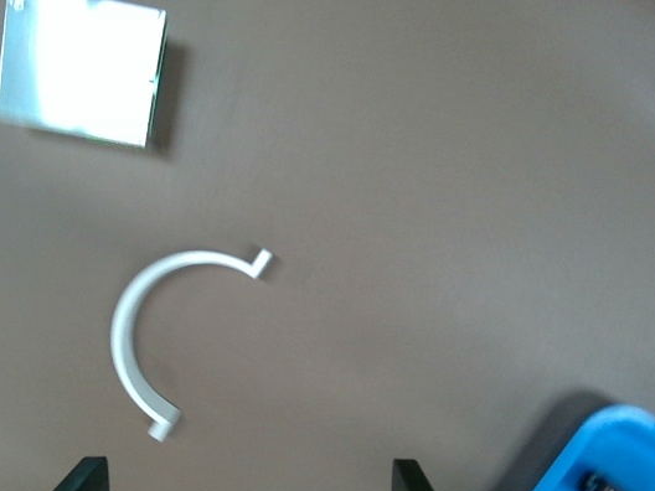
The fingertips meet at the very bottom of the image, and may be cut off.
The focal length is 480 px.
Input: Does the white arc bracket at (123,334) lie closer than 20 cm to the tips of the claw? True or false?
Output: false
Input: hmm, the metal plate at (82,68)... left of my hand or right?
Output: left
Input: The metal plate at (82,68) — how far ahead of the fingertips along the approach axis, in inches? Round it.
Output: about 9 in
